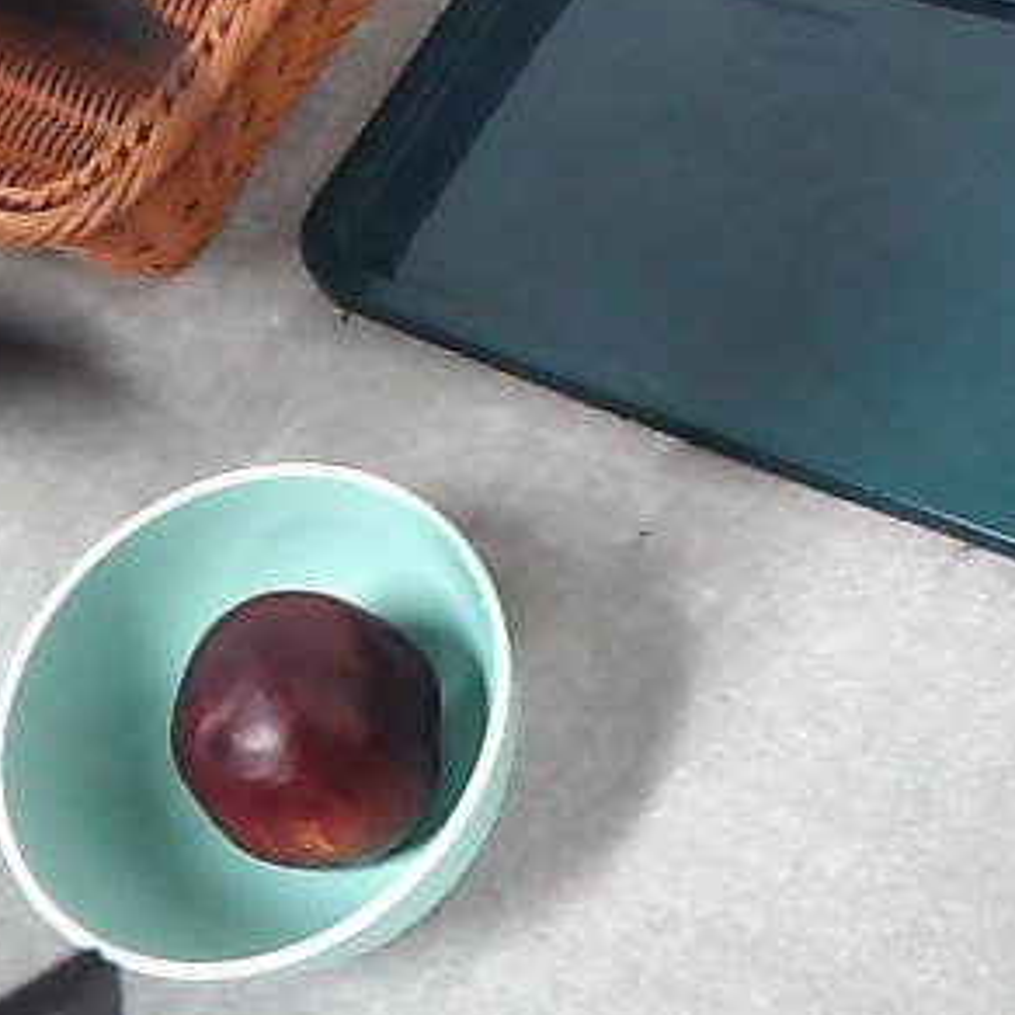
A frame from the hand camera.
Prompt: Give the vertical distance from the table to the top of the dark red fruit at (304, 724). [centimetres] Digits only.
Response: 6.1

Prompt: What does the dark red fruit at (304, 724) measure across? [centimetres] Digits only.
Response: 5.8

